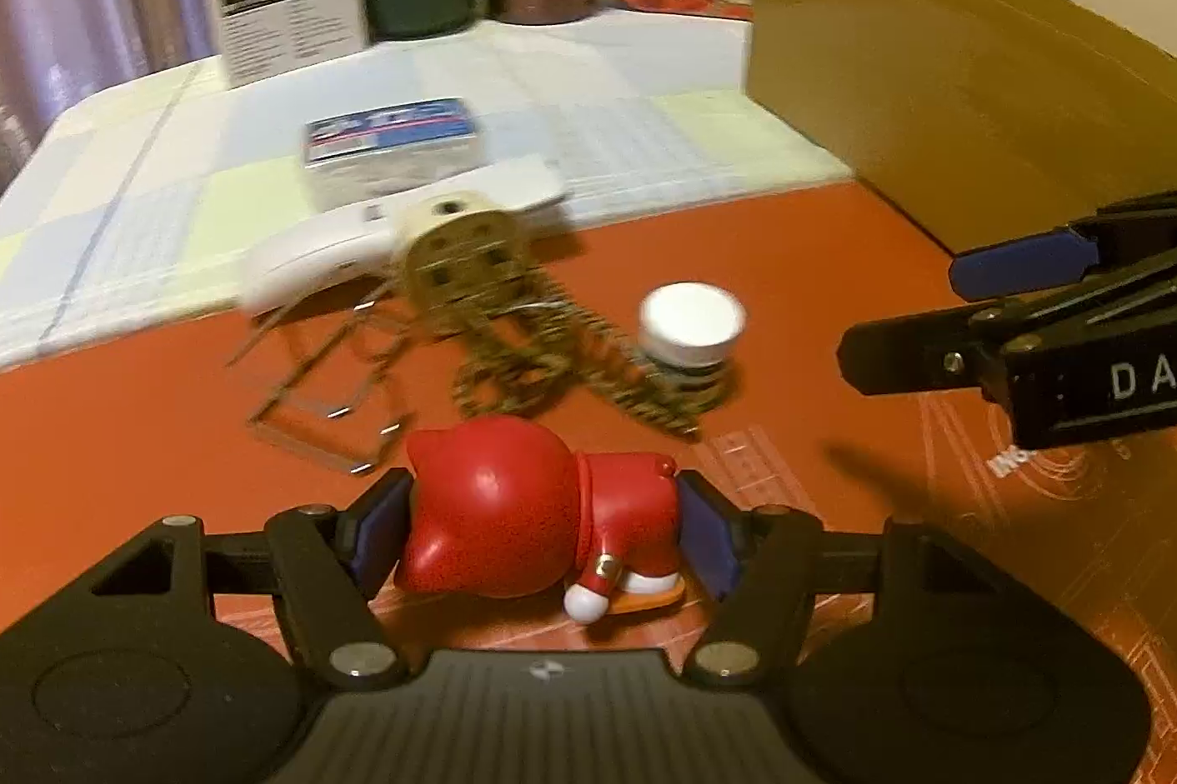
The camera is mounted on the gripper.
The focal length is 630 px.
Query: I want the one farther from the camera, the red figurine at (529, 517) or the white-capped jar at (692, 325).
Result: the white-capped jar
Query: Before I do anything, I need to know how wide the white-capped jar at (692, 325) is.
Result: 2.9 centimeters
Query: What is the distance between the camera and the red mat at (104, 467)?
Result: 18.5 centimeters
